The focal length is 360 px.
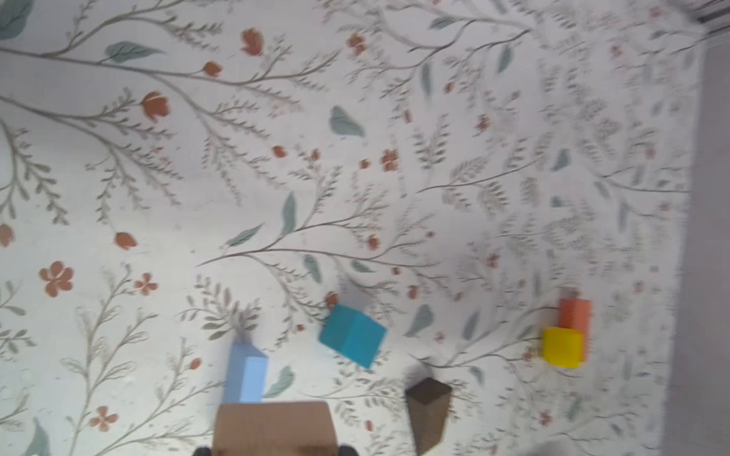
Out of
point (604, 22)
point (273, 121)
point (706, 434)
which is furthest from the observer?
point (706, 434)

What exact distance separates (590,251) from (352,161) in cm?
32.0

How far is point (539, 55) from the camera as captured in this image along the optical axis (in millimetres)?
406

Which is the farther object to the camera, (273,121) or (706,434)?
(706,434)

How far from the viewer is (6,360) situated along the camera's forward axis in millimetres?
145

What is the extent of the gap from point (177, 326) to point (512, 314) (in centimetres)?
31.4

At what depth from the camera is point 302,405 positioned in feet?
0.291

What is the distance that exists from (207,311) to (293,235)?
0.075 m

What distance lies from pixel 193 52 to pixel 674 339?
0.724 meters

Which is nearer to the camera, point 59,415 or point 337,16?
point 59,415

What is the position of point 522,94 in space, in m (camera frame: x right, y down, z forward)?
(0.137, -0.113, 0.392)

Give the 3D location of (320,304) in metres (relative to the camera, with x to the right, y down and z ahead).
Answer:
(-0.034, 0.052, 0.259)

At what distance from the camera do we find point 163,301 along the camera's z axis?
0.635 ft

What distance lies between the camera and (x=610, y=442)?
50.0cm

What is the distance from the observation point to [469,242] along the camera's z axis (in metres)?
0.351

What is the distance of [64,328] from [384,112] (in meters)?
0.254

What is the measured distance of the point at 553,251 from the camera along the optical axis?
0.425m

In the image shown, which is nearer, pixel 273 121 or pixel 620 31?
pixel 273 121

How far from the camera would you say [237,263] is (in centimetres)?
22.2

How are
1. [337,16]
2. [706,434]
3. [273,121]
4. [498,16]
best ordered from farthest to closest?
[706,434]
[498,16]
[337,16]
[273,121]

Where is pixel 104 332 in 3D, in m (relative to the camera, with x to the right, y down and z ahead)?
(-0.146, 0.055, 0.173)

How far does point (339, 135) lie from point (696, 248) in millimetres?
598

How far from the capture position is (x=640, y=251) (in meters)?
0.529
